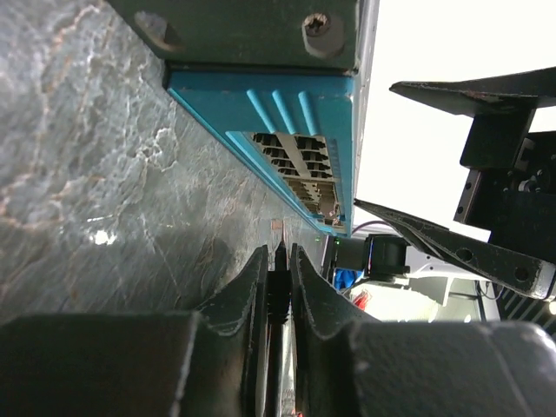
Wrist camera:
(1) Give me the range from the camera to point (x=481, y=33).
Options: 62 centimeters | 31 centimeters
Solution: 62 centimeters
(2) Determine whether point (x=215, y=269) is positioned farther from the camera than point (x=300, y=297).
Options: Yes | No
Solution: Yes
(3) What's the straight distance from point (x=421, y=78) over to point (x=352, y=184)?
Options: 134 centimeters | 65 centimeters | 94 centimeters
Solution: 65 centimeters
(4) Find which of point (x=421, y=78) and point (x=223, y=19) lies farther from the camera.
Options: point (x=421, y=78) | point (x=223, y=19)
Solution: point (x=421, y=78)
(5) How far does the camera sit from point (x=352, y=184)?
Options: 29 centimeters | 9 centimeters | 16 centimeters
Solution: 16 centimeters
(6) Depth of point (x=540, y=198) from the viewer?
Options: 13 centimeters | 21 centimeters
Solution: 21 centimeters
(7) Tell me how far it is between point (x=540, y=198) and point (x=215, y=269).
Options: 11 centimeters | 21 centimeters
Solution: 21 centimeters
